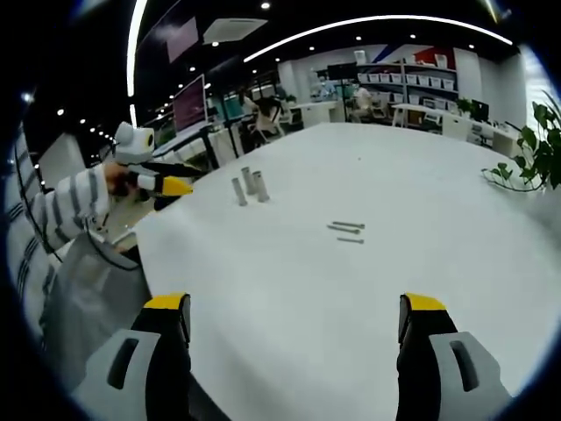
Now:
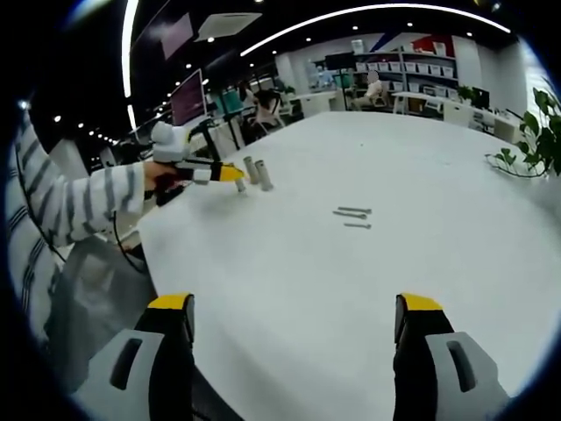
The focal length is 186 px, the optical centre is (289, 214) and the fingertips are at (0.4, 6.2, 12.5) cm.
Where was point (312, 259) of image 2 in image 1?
[305, 271]
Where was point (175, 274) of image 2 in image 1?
[171, 278]
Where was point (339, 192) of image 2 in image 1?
[334, 206]
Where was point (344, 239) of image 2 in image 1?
[338, 252]
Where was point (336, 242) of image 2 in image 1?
[329, 256]
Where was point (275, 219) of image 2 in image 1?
[270, 231]
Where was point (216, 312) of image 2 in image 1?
[211, 316]
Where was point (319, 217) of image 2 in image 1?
[314, 231]
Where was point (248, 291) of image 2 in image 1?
[243, 298]
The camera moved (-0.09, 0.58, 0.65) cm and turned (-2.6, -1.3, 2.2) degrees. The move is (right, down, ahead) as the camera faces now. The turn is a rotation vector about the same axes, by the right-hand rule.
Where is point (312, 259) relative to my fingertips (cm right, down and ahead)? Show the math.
Match in image 1: (305, 271)
Lens distortion: small
Corrected for the turn = (305, 271) rotated by (2.6, 1.3, -2.2) degrees = (311, 261)
Shift in y = 261 - 259 = 2 px, too small to triangulate
Depth by eye ≈ 22.7 cm
Right of the camera = (x - centre x) × depth / focal length = (312 - 289) × 22.7 / 186 = 2.8 cm
Down from the camera = (y - centre y) × depth / focal length = (259 - 214) × 22.7 / 186 = 5.5 cm
From the fingertips = (right, down, depth) - fingertips = (2.8, 5.5, 22.7) - (0.4, 6.2, 12.5) = (2.4, -0.7, 10.2) cm
Between the fingers? no
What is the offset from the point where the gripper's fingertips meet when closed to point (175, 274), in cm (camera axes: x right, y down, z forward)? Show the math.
Match in image 1: (171, 278)
Lens distortion: too large to triangulate
Depth by eye ≈ 25.4 cm
Right of the camera ≈ -18.7 cm
Down from the camera ≈ 9.8 cm
From the fingertips = (right, down, depth) - fingertips = (-18.7, 9.8, 25.4) - (0.4, 6.2, 12.5) = (-19.1, 3.6, 12.9) cm
Between the fingers? no
